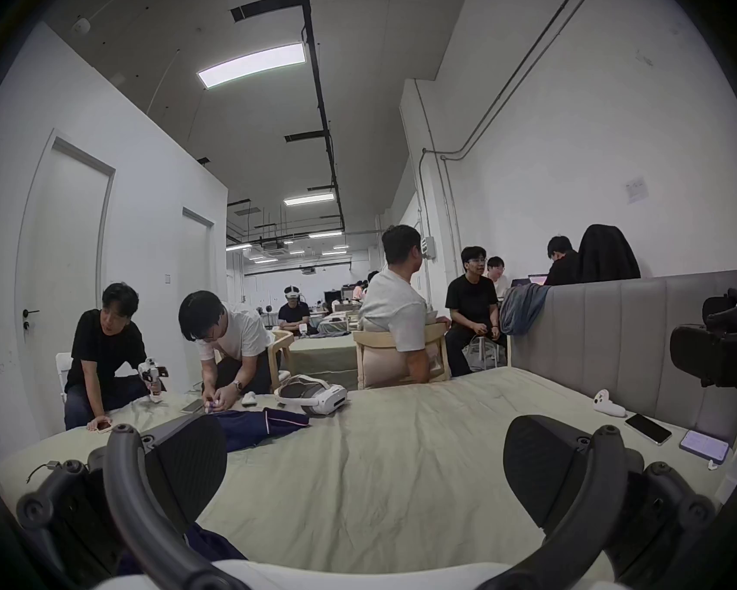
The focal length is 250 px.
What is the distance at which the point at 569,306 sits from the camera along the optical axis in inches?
27.14

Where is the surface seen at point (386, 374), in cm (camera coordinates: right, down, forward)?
(9.4, 41.6, 124.8)

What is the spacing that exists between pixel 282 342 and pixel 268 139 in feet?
19.017

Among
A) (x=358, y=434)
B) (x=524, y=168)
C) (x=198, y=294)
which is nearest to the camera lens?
(x=358, y=434)

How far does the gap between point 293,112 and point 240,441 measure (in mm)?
5900

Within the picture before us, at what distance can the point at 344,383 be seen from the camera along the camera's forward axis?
205.8cm

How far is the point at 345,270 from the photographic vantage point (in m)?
7.209

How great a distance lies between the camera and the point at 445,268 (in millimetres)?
3838

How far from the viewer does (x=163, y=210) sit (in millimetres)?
2051

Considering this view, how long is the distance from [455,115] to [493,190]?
1.858 metres

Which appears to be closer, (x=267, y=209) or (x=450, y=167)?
(x=450, y=167)

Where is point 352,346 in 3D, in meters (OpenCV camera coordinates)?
(-0.137, 0.441, 2.073)

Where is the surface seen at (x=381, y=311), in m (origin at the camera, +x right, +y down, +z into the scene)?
(0.068, 0.081, 1.241)

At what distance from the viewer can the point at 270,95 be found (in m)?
3.603

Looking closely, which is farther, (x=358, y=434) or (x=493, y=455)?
(x=358, y=434)

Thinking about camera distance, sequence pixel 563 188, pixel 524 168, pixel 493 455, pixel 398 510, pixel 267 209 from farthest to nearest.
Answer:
pixel 267 209 → pixel 524 168 → pixel 563 188 → pixel 493 455 → pixel 398 510

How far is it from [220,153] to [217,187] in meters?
2.936

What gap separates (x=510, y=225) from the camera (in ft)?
9.262

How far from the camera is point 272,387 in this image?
1222 mm

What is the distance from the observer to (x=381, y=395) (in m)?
0.974

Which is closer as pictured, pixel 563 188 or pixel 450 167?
pixel 563 188

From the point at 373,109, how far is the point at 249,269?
580.4cm

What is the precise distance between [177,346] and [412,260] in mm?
2708
